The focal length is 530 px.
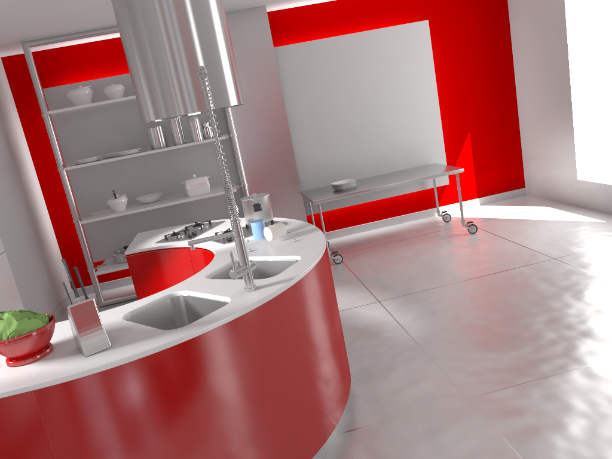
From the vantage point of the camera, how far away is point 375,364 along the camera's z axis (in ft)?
10.5

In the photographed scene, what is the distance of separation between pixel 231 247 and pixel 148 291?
2.80 ft

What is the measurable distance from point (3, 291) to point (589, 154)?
18.6ft

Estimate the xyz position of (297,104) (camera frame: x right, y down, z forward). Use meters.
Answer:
(-0.09, -1.32, 5.61)

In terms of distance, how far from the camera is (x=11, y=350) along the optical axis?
1.83 meters

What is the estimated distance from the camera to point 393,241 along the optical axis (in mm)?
5688

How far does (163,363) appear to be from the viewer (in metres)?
1.82

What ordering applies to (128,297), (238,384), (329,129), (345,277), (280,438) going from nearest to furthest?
1. (238,384)
2. (280,438)
3. (345,277)
4. (128,297)
5. (329,129)

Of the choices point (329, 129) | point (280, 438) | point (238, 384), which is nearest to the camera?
point (238, 384)

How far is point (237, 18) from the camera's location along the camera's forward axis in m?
5.28

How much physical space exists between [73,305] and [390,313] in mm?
2508

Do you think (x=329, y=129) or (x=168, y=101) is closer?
(x=168, y=101)

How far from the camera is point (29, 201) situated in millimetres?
5242

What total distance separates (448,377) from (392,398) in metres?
0.35

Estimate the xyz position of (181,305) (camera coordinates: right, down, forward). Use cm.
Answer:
(-56, 34, 239)

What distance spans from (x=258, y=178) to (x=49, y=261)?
2298 millimetres

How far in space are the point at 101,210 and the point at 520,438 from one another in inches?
177

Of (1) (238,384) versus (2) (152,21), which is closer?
(1) (238,384)

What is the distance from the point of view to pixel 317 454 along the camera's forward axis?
2414 millimetres

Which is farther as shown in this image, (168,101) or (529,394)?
(168,101)

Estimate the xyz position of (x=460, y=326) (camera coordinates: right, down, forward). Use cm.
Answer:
(101, 63, 346)

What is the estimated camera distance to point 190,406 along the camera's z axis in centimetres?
189

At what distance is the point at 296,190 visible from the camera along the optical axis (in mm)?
5713
